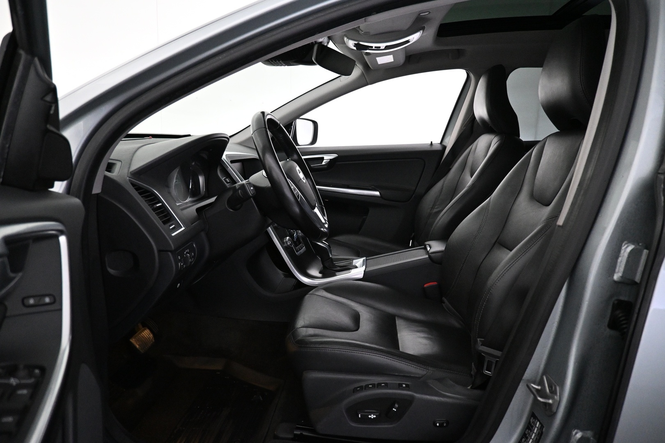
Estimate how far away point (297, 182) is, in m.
1.131
